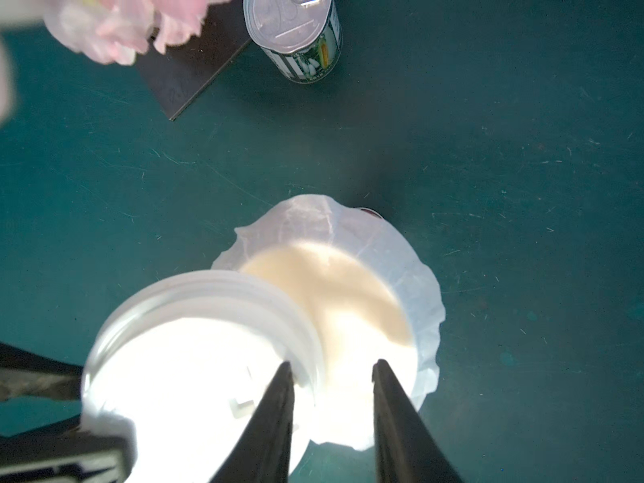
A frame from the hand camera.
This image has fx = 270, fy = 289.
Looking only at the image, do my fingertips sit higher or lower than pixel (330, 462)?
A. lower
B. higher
B.
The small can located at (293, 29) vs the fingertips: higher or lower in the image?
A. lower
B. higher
B.
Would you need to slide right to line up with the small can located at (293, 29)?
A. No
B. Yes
A.
